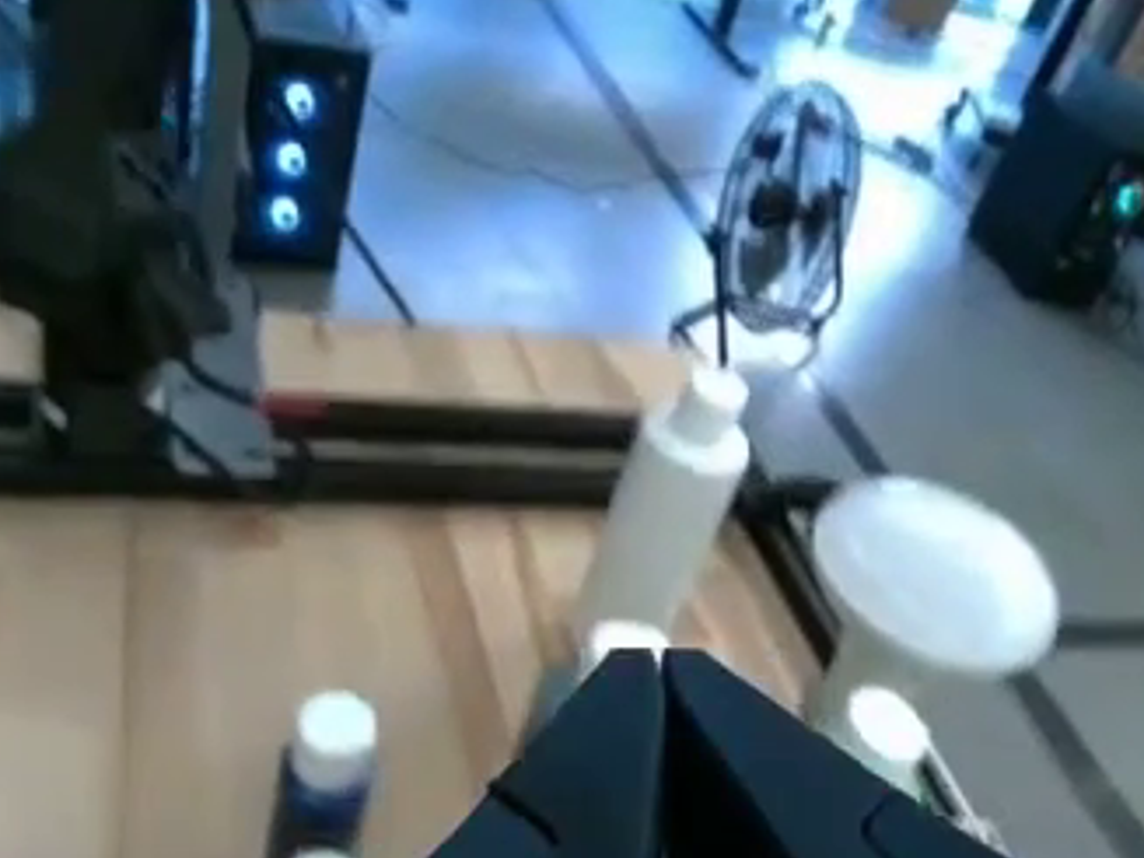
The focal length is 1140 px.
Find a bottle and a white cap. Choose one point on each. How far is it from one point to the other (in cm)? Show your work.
Bottle: at (687, 457), depth ≈ 48.6 cm
White cap: at (337, 730), depth ≈ 37.7 cm
Difference in the image plane ≈ 15.9 cm
Depth difference = 48.6 − 37.7 = 10.9 cm
Straight-line distance = √(difference in the image plane² + depth difference²) = √(15.9² + 10.9²) = 19.3 cm
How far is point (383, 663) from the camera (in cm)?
53.5
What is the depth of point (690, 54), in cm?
410.9
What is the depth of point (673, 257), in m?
2.802
